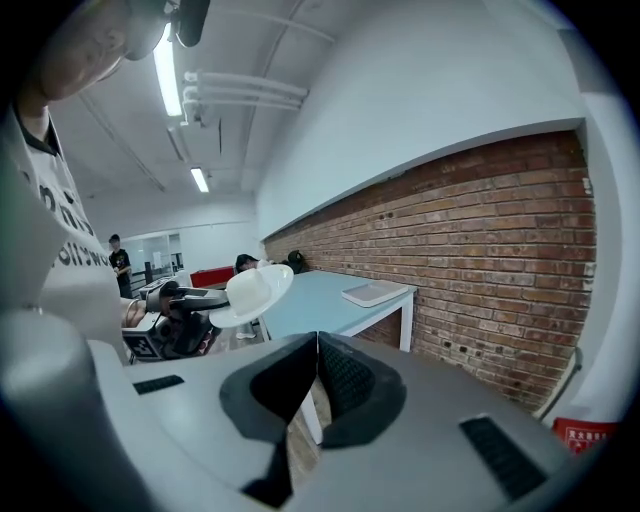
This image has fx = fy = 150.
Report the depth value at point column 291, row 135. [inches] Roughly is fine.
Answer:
67 inches
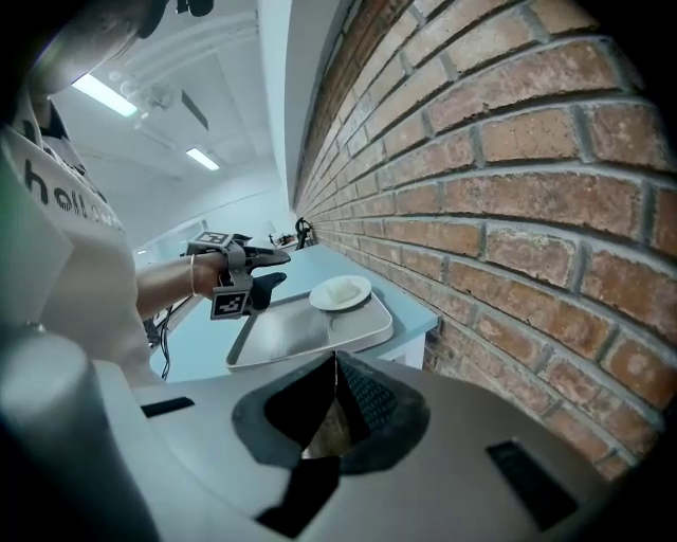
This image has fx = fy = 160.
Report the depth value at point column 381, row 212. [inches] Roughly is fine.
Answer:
15 inches
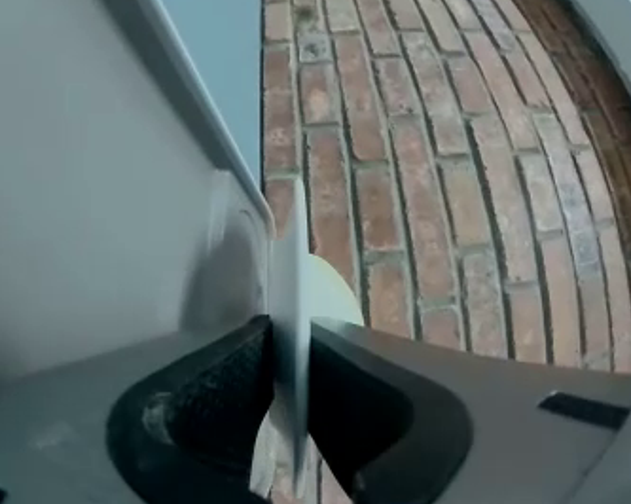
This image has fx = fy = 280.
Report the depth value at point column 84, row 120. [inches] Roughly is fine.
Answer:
2 inches
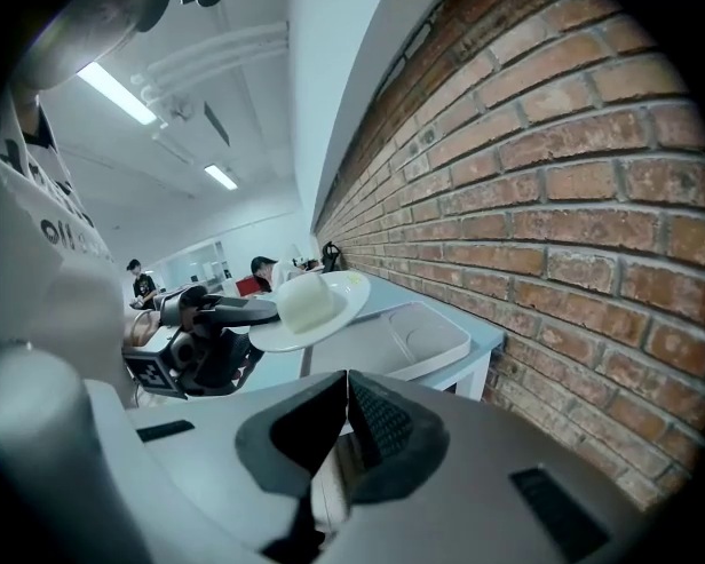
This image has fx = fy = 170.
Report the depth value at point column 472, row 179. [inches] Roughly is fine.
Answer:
11 inches
